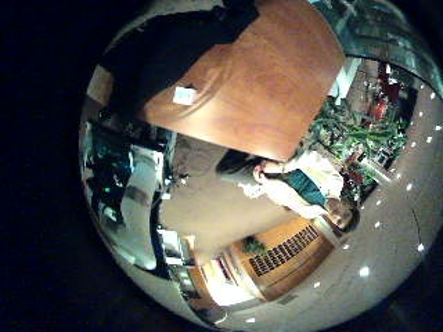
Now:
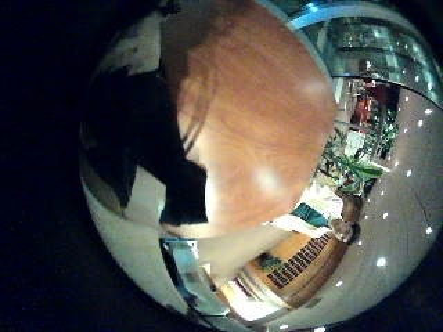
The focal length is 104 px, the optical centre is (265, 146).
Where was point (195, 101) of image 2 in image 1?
out of view
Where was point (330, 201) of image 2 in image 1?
[329, 175]
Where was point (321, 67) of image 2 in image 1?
[335, 41]
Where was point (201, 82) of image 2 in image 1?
out of view
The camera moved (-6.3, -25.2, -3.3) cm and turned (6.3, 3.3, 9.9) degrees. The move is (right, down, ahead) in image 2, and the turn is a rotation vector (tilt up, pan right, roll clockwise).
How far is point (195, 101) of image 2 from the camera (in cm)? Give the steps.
Same point in image 1: out of view, so can't triangulate
Estimated depth ≈ 13.1 cm
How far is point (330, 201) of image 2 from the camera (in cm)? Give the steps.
Same point in image 1: (329, 175)
Lens distortion: too large to triangulate
Estimated depth ≈ 72.1 cm
